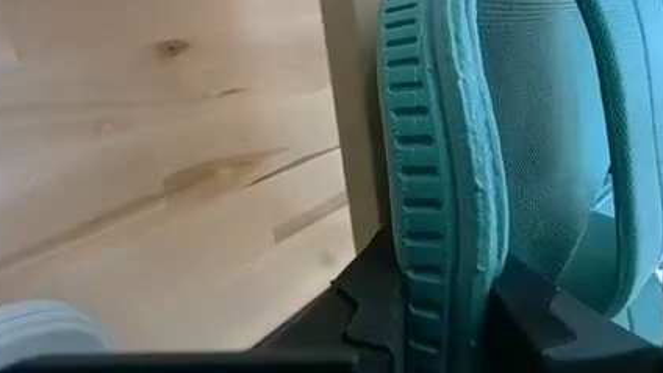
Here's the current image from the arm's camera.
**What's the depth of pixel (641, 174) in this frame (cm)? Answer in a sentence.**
It's about 10.8 centimeters away.

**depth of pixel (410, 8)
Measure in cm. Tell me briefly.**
Close to 9.3 centimeters.

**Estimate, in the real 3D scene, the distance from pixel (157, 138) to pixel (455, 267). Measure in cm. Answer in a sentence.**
It comes to 20.7 centimeters.

